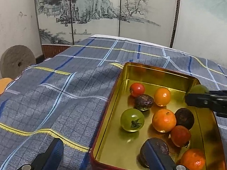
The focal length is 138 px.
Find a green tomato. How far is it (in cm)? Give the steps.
Position in the image: (131, 119)
Edges: (120, 120), (144, 120)
Size in pixels = 144 - 120 = 24 px
True size ≈ 3.7 cm
Distance = focal length × true size / size in pixels = 138 × 3.7 / 24 = 21.3 cm
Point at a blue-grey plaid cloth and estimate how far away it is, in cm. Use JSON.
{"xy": [49, 104], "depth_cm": 25.5}
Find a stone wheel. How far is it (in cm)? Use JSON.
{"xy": [17, 61], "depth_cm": 124.9}
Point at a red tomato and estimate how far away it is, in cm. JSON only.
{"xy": [136, 89], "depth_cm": 25.8}
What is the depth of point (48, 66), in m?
0.38
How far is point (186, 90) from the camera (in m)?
0.29
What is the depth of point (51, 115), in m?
0.23
